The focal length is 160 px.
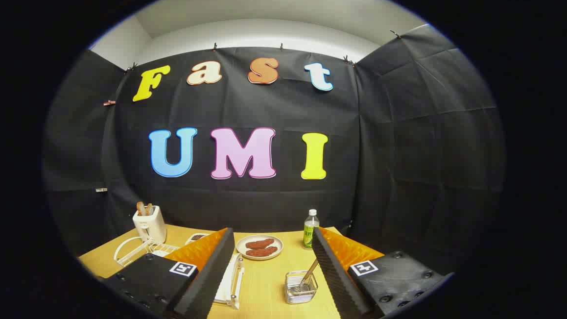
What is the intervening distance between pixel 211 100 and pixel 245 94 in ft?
0.653

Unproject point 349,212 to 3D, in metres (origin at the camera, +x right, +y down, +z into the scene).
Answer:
(0.471, 0.424, 1.001)

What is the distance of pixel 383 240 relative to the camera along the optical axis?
2.380ft

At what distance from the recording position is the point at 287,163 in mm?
898

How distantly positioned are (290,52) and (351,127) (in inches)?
30.24

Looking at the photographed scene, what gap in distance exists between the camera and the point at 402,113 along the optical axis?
27.56 inches

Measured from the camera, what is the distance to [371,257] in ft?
0.246

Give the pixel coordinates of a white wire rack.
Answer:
(130, 250)

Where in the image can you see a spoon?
[309,271]

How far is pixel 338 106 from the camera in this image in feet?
3.249

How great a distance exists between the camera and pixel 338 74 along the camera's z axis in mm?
1005

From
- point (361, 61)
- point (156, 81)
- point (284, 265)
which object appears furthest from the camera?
point (361, 61)

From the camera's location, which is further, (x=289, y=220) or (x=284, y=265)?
(x=289, y=220)

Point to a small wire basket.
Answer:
(300, 288)

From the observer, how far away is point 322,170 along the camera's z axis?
94.9 cm

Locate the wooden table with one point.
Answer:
[262,306]

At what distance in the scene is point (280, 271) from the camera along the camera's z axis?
0.429 meters

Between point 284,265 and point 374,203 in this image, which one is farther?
point 374,203

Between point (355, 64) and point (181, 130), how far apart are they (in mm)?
1368

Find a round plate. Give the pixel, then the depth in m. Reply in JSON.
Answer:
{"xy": [259, 247], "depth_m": 0.578}

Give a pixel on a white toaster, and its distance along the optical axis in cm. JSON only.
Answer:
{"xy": [150, 224], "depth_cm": 43.5}

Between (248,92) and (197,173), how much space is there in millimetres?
608

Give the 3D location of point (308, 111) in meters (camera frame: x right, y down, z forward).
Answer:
(0.153, -0.334, 0.938)
